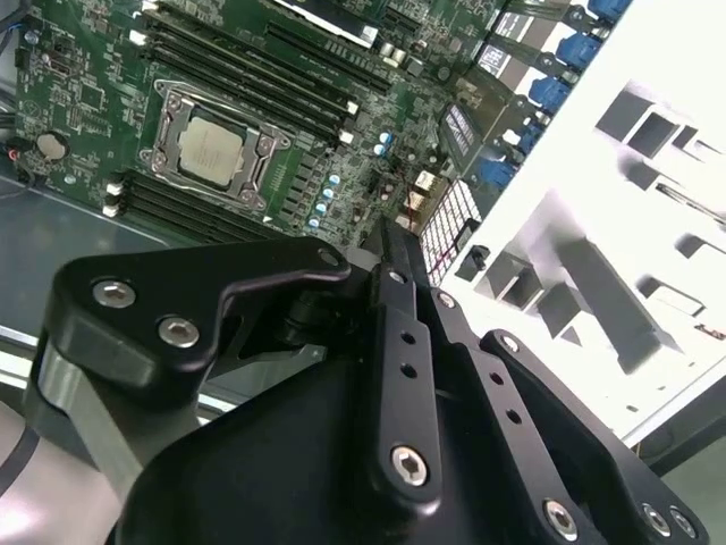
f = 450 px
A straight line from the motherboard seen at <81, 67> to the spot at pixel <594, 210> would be 15.9 in long.
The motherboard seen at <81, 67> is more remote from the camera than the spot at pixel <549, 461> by 9.2 in.
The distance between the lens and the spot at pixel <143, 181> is 13.9 in.
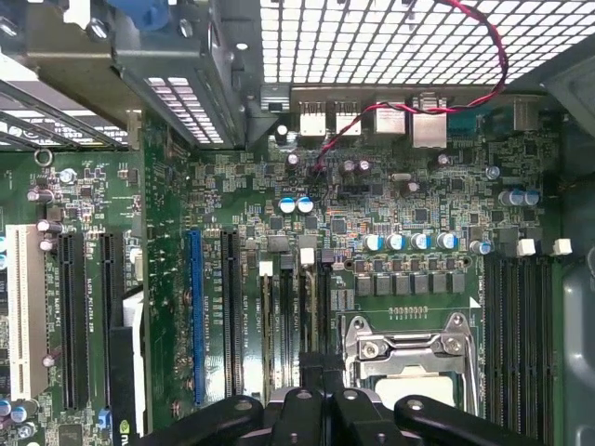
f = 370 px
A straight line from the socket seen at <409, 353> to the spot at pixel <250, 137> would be 5.7 in long.
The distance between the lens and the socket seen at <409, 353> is 7.8 in.
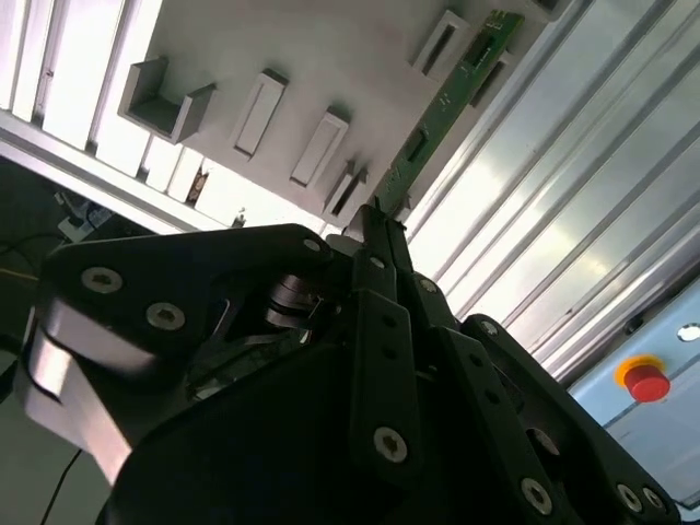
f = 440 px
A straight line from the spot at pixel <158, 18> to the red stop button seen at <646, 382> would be 17.0 in long.
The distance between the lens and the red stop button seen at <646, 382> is 13.1 in.
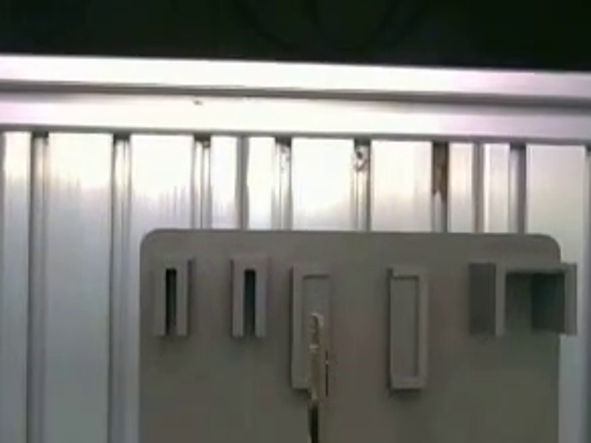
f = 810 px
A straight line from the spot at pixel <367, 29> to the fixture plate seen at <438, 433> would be 38.0 in long.
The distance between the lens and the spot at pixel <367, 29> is 50.0 in.
